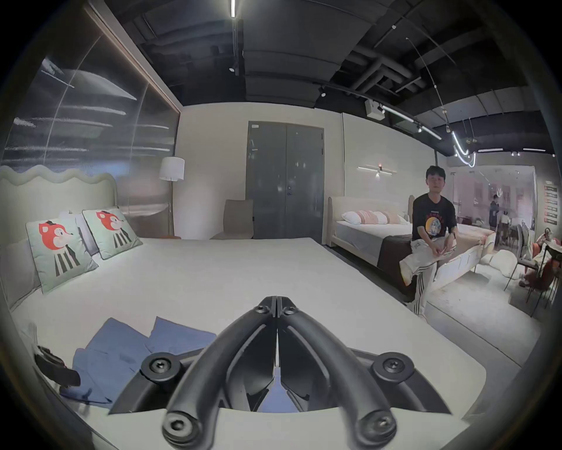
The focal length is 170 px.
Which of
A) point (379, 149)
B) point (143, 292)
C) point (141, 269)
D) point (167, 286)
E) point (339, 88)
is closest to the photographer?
point (143, 292)

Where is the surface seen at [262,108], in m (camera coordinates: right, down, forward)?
(-0.349, -2.209, 2.623)

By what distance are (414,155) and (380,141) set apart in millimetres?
1300

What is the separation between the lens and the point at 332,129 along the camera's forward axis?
2871 mm

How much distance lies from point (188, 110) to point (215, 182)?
1.67 m

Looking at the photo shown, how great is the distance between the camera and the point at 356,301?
1.620 ft

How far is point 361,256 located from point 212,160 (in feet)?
9.25

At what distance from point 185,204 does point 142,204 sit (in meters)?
0.97

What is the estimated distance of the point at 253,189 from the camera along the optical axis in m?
2.84

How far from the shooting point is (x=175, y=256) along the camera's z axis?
2.809ft

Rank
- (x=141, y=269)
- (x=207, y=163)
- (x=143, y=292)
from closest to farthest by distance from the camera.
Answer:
(x=143, y=292) → (x=141, y=269) → (x=207, y=163)

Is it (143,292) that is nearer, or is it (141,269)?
(143,292)

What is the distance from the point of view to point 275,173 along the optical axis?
2.86m

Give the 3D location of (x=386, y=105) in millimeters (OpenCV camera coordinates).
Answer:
(1934, -2203, 2112)

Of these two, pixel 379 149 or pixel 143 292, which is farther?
pixel 379 149

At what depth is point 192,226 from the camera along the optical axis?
272.7cm

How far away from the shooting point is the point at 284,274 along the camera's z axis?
71.4cm

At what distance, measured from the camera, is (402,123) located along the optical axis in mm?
2841

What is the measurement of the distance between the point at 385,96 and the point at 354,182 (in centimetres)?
264.8

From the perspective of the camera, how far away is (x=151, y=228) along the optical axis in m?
1.92

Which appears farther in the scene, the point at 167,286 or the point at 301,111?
the point at 301,111

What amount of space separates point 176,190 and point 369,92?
4.72 m

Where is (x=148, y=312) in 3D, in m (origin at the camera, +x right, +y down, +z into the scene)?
(-0.406, 0.264, 0.358)
